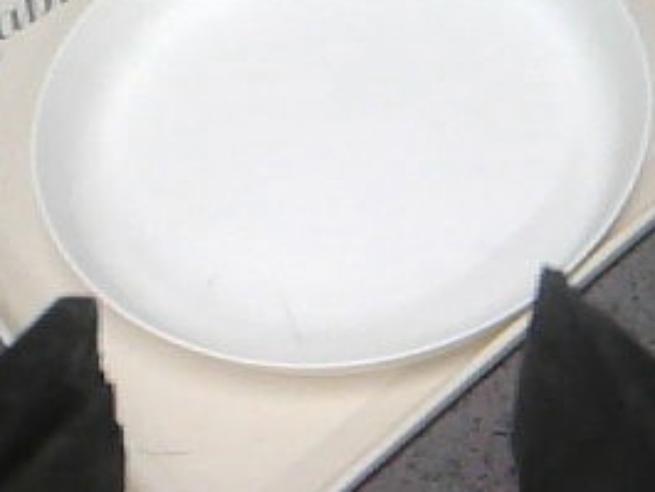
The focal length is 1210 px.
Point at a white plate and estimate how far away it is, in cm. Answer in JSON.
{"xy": [357, 105], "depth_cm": 37.7}
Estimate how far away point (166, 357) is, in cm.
33.3
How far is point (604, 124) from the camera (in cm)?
35.4
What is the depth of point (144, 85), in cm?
39.4
